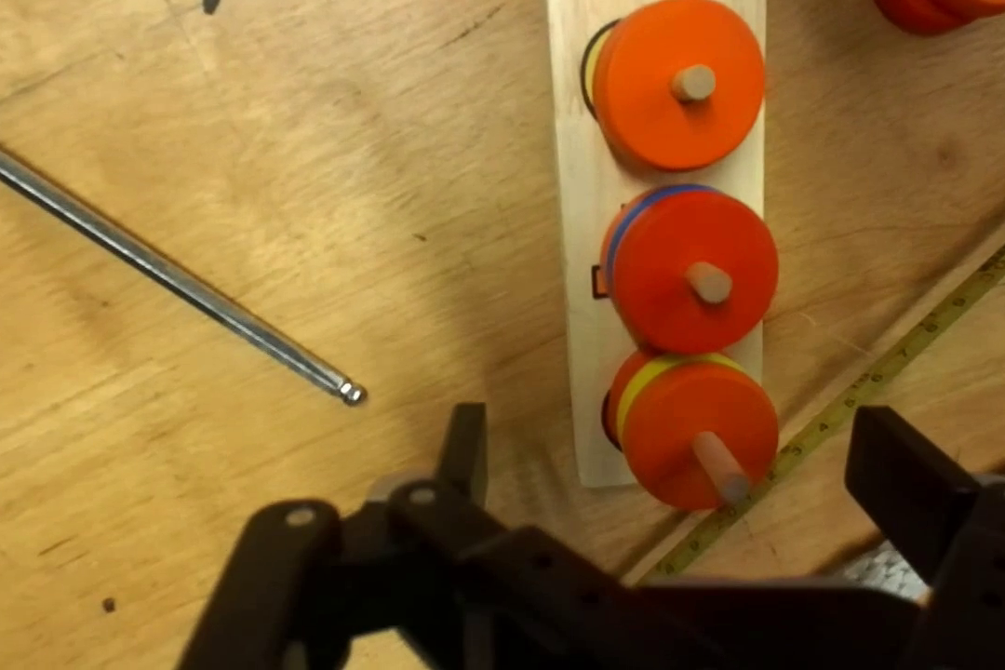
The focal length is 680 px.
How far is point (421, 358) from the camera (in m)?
0.201
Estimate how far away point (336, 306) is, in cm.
19.6
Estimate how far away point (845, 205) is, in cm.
19.9
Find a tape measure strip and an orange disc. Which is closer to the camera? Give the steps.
Tape measure strip: pixel (911, 354), depth ≈ 19.2 cm
Orange disc: pixel (679, 420), depth ≈ 16.0 cm
Comparison: 16.0 < 19.2
Answer: orange disc
